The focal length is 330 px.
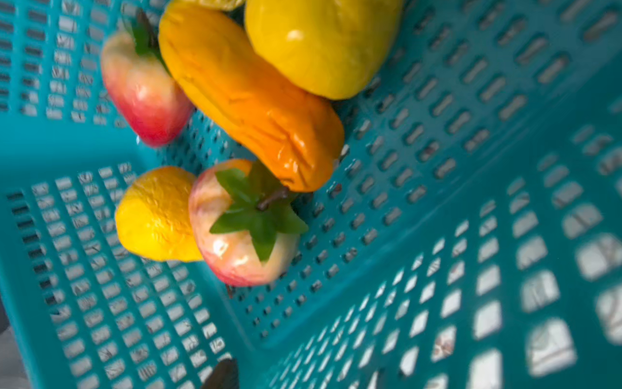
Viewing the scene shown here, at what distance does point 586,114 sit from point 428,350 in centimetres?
8.5

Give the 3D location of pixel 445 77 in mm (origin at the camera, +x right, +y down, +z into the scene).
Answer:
(53, -44, 130)

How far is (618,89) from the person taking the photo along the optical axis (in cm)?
9.8

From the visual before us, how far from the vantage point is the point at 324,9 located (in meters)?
0.105

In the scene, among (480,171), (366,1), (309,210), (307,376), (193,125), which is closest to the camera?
(366,1)

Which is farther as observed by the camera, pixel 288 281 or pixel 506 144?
pixel 288 281

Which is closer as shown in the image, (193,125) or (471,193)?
(471,193)

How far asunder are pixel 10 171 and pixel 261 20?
21.8cm

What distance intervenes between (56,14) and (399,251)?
236mm

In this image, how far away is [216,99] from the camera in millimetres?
141

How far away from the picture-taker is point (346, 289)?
17.3 cm

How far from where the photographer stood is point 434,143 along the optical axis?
0.137 metres

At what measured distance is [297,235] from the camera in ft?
0.523

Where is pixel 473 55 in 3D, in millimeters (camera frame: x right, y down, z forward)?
(61, -49, 123)

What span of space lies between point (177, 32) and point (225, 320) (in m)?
0.174

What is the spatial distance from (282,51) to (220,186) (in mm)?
65

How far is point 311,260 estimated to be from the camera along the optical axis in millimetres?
184

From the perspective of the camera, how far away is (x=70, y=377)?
0.182 metres

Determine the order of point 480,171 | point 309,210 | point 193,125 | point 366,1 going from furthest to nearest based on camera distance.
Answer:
point 193,125
point 309,210
point 480,171
point 366,1

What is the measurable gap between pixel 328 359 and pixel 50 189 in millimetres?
217

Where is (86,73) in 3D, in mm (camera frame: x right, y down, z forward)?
(-155, -78, 225)

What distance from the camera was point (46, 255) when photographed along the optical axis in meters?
0.205

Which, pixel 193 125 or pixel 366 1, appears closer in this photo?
pixel 366 1
